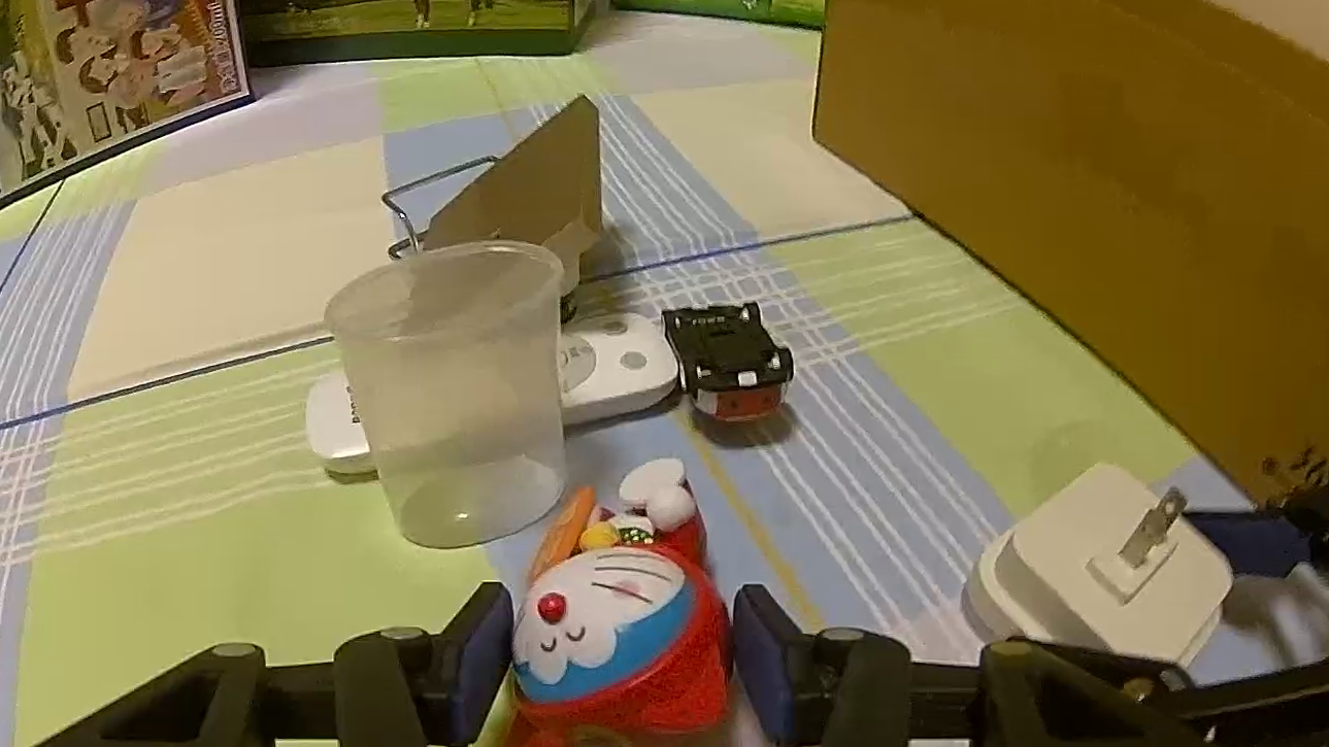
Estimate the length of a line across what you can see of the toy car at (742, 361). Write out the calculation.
Real span ≈ 3.2 cm
Edges: (680, 367), (791, 358)
Span in pixels = √((791 - 680)² + (367 - 358)²) = 111 px
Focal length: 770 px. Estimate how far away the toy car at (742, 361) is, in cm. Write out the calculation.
Distance from the camera = focal length · real span / span in pixels = 770 · 3.2 / 111 = 22.2 cm
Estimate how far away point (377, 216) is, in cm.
32.4
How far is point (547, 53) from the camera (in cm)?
47.8
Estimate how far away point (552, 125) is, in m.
0.272
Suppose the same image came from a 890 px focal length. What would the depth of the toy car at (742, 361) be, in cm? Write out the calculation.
Distance from the camera = focal length · real span / span in pixels = 890 · 3.2 / 111 = 25.7 cm
